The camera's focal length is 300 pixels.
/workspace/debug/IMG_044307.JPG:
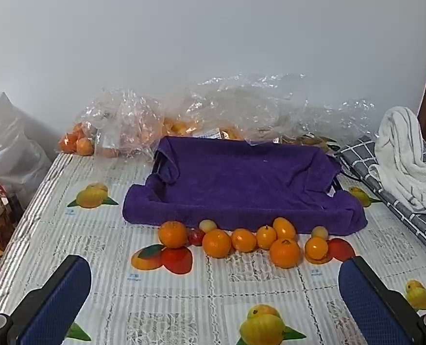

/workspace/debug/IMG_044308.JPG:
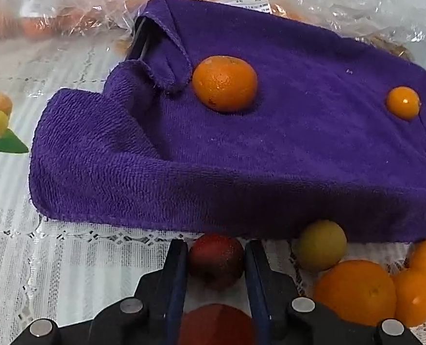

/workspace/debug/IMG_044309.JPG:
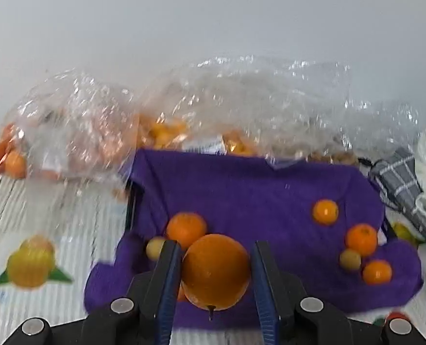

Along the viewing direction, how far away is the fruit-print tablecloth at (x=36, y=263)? 10.1 in
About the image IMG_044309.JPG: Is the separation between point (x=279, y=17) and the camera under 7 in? nope
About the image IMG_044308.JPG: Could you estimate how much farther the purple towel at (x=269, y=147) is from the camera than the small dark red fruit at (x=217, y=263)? 2.5 in
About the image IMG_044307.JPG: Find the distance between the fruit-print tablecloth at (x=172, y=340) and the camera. 11.4 in
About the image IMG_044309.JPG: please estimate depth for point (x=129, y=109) 14.7 in
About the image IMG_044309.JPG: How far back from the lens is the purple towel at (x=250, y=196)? 15.1 in
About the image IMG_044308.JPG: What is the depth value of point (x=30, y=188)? 4.6 in
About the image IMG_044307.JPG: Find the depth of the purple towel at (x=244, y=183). 21.0 in
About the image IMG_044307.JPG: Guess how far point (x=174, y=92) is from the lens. 25.5 in
